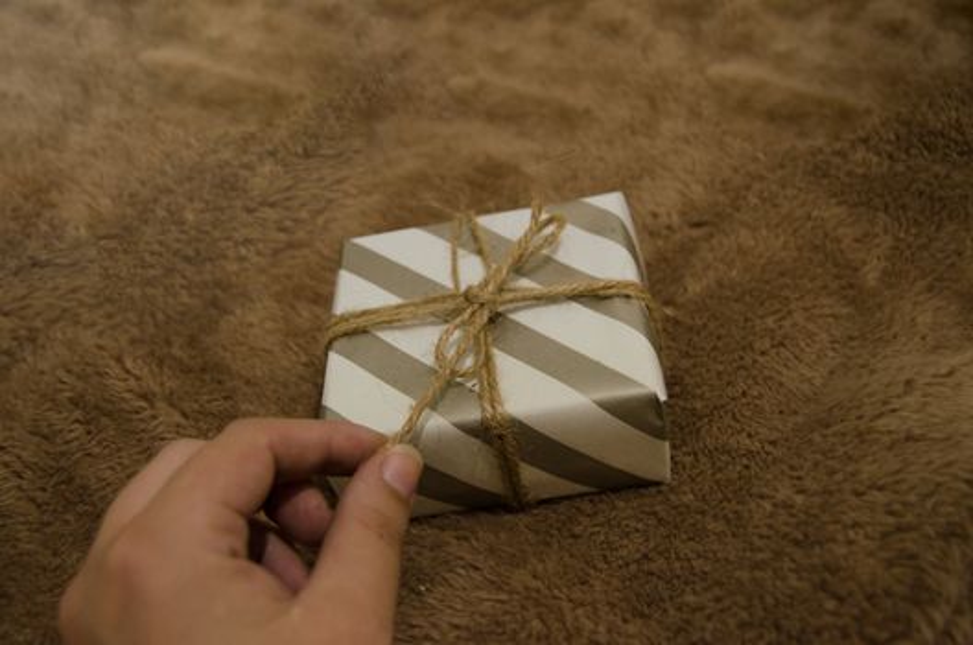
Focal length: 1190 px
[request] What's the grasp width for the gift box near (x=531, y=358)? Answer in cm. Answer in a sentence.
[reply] A grasp on the gift box near (x=531, y=358) requires a jaw opening of about 11.4 cm.
